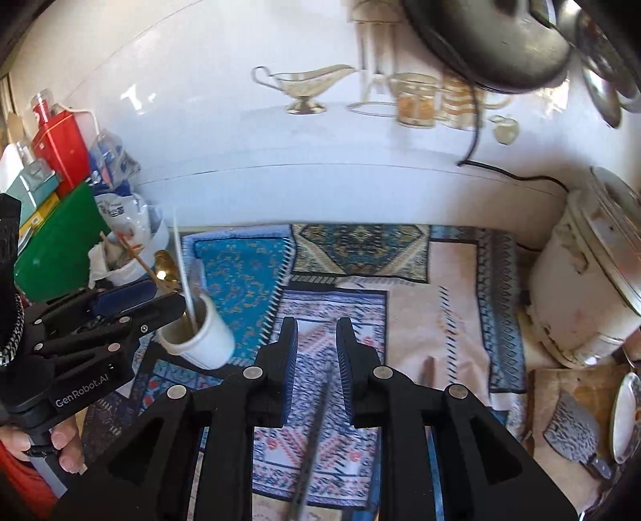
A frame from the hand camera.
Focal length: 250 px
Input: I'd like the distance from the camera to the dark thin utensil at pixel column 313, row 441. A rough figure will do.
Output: about 26 centimetres
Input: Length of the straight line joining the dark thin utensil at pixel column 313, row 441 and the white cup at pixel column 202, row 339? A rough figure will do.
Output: about 19 centimetres
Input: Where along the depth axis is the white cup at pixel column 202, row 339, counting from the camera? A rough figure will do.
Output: about 27 centimetres
